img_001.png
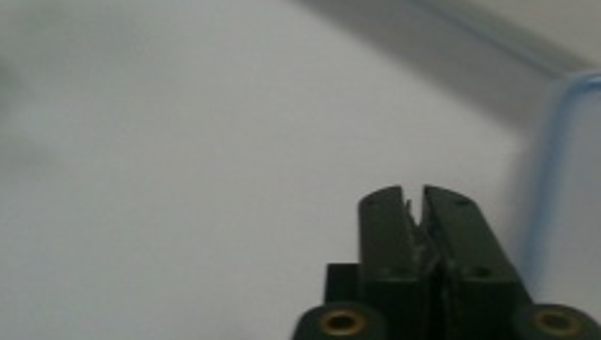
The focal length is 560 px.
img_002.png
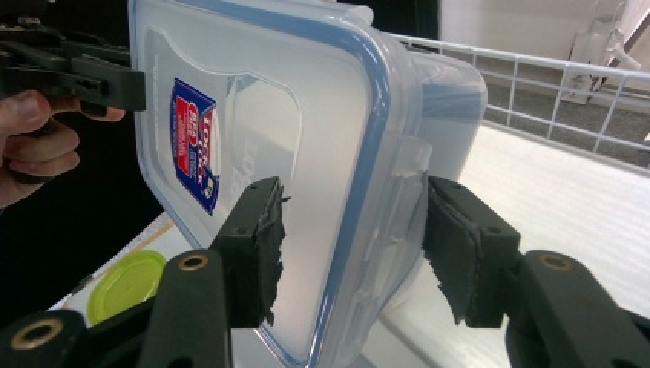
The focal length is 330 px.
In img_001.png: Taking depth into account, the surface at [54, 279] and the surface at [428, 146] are 15.3 centimetres apart.
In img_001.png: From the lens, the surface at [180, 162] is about 24.2 centimetres away.
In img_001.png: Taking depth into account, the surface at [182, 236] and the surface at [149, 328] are 3.7 centimetres apart.
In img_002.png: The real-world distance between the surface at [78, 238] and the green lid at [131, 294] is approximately 95.8 centimetres.
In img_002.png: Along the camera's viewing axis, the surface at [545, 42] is 141.8 centimetres out.
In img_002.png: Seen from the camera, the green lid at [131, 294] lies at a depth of 41.5 centimetres.
